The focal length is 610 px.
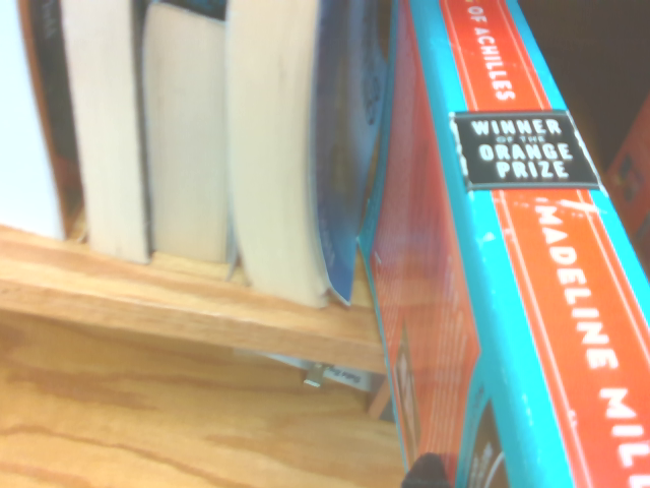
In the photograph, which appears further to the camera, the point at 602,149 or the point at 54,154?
the point at 602,149

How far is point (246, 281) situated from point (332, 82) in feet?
0.27

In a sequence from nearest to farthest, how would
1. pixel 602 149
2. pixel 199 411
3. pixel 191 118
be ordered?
pixel 191 118
pixel 602 149
pixel 199 411

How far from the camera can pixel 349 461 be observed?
548 millimetres

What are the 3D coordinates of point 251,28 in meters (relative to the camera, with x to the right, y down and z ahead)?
(-0.021, -0.058, 0.173)

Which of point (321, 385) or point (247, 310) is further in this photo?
point (321, 385)

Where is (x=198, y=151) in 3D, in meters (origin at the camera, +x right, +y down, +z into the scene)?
(-0.043, -0.029, 0.207)

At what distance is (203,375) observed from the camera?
1.863ft

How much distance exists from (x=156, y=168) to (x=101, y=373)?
38.7 cm

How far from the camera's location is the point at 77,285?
0.22m

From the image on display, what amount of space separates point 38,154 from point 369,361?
0.460ft

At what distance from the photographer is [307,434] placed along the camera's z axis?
555 millimetres

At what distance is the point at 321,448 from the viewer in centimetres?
54.9

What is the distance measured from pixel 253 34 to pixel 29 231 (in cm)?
11.7

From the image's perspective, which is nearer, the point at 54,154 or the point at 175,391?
the point at 54,154

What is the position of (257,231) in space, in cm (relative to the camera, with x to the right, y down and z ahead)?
(-2.5, -0.2, 21.9)

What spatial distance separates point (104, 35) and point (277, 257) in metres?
0.09

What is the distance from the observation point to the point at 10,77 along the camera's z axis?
0.19 meters

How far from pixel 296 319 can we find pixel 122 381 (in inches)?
14.39

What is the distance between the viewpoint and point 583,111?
41.3cm

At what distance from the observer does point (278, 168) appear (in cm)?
20.2

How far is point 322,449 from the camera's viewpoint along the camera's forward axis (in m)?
0.55

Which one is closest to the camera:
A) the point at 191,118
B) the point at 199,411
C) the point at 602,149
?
the point at 191,118
